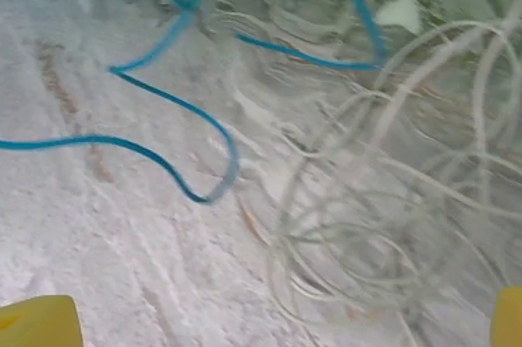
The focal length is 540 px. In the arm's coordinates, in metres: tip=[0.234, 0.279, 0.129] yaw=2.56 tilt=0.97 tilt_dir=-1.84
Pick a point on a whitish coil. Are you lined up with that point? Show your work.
Whitish coil: at (414, 197)
Where the gripper would land if it went straight down: (419, 345)
Offset right in the picture ≈ 0.006 m
Offset up in the picture ≈ 0.052 m
Picture right, in the arm's axes = (cos(yaw), sin(yaw)) = (cos(2.56), sin(2.56)) = (-0.836, 0.549)
Picture up, in the arm's axes = (-sin(yaw), cos(yaw)) = (-0.549, -0.836)
Move = offset right · picture right + offset up · picture up = 0.006 · (-0.836, 0.549) + 0.052 · (-0.549, -0.836) = (-0.034, -0.040) m
Goal = tip + move = (0.234, 0.279) + (-0.034, -0.040) = (0.200, 0.239) m
Length of the move = √((-0.034)² + (-0.040)²) = 0.052 m
Lined up (within 0.02 m)? 0.052 ≥ 0.02, so no
